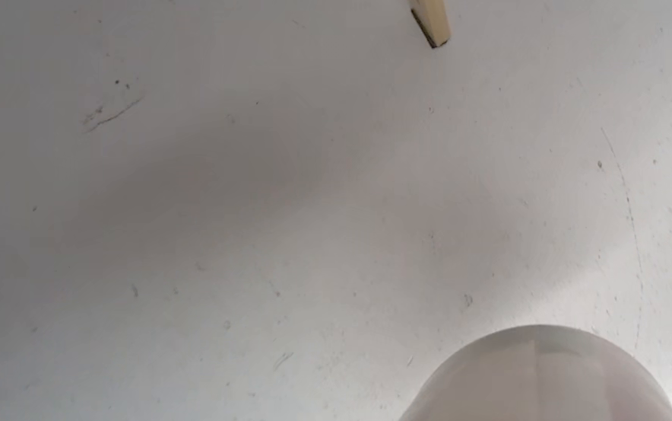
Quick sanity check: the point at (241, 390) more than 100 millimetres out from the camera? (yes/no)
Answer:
yes
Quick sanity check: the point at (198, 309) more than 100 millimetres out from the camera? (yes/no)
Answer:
yes
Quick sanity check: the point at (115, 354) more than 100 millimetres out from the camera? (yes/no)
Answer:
yes
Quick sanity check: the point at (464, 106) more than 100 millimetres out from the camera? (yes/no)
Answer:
yes
